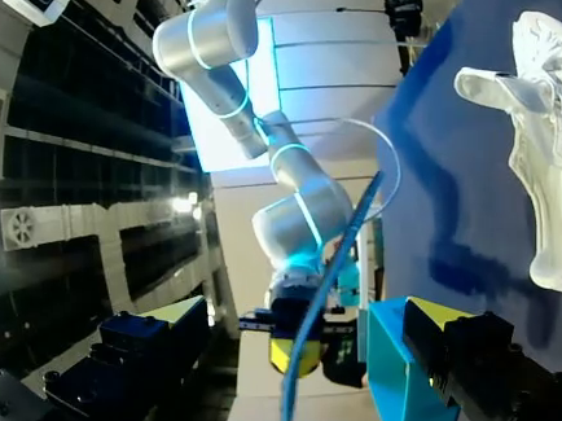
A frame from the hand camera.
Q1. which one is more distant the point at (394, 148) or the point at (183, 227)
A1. point at (183, 227)

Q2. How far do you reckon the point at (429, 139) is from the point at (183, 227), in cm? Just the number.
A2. 525

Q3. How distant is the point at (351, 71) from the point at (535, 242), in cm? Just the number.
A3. 226

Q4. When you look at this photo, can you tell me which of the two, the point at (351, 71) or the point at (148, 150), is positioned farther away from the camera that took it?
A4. point at (148, 150)

